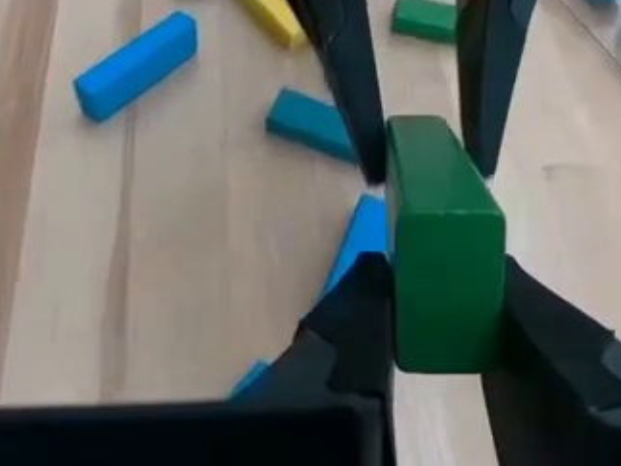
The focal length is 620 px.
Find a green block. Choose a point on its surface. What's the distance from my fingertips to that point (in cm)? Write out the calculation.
Where the fingertips would meet: pixel (446, 276), depth ≈ 10.9 cm
Green block: pixel (447, 217), depth ≈ 8.5 cm
Ahead = object depth - fingertip depth = 8.5 - 10.9 = -2.4 cm
Right of the fingertips ≈ -0.2 cm
Down from the fingertips ≈ -1.2 cm
Straight-line distance = √(ahead² + right² + down²) = √((-2.4)² + (-0.2)² + (-1.2)²) = 2.7 cm
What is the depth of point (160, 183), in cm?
32.1
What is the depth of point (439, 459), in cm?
27.7
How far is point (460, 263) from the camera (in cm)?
8.5
